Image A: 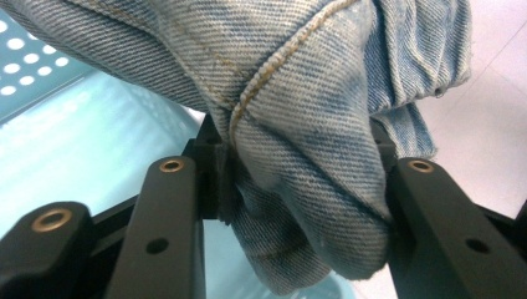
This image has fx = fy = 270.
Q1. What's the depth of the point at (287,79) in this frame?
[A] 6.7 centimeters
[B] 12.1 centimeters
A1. [A] 6.7 centimeters

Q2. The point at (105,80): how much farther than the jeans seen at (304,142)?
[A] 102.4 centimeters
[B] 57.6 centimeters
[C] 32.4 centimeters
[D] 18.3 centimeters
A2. [D] 18.3 centimeters

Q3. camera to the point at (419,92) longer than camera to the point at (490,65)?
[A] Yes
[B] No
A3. [B] No

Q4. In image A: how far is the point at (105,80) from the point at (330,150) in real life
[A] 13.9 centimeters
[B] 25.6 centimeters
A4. [B] 25.6 centimeters

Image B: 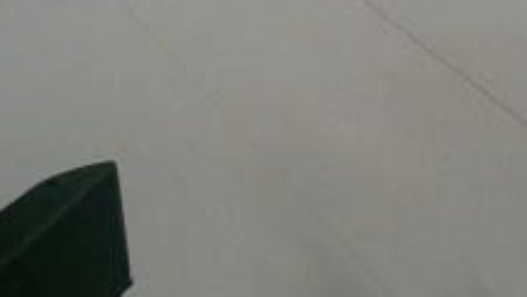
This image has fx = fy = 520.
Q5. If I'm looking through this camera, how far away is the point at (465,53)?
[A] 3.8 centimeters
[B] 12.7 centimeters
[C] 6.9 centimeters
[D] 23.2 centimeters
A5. [D] 23.2 centimeters

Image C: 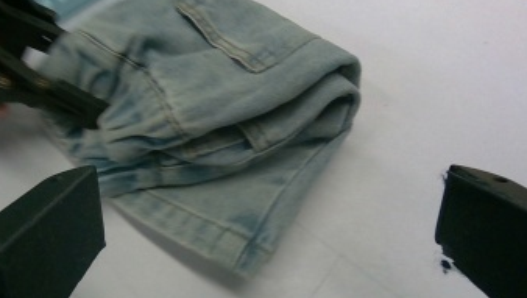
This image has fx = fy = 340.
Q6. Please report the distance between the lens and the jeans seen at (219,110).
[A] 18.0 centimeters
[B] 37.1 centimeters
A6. [A] 18.0 centimeters

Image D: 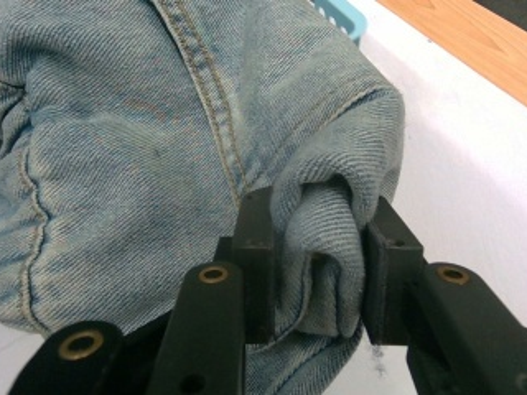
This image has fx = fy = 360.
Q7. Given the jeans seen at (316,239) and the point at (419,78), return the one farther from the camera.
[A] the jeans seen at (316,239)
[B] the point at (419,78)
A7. [B] the point at (419,78)

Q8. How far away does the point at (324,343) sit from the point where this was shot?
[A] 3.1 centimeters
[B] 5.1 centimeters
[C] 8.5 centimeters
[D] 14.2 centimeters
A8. [C] 8.5 centimeters

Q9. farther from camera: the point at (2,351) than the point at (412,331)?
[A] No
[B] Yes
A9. [B] Yes

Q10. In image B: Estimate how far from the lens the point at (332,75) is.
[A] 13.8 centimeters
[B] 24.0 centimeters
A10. [B] 24.0 centimeters

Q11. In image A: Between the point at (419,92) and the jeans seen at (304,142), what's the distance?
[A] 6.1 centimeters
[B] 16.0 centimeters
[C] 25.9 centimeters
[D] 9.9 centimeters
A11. [A] 6.1 centimeters

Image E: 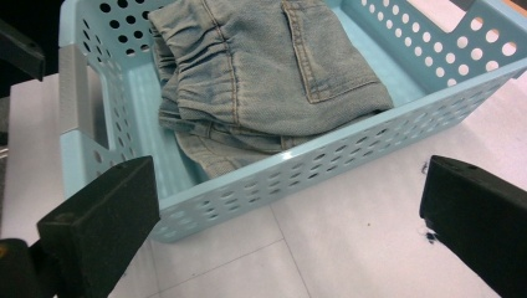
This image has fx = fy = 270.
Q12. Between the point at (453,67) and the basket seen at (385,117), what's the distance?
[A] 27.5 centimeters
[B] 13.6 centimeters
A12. [B] 13.6 centimeters

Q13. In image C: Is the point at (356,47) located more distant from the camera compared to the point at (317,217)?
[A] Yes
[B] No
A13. [A] Yes

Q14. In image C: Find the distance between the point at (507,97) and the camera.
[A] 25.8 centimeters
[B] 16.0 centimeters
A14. [A] 25.8 centimeters

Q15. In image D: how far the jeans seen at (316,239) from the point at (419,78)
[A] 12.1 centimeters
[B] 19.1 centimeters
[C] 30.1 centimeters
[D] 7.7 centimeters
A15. [C] 30.1 centimeters

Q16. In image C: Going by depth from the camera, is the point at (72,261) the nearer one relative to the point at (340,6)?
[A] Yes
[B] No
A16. [A] Yes

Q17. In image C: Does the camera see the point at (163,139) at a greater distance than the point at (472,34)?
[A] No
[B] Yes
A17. [A] No

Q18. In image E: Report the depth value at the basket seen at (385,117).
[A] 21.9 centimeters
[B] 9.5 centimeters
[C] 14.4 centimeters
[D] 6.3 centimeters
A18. [C] 14.4 centimeters

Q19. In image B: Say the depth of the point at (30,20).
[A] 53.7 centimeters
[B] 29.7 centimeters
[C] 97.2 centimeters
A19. [B] 29.7 centimeters

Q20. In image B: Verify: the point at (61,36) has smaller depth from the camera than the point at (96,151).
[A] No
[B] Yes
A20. [A] No

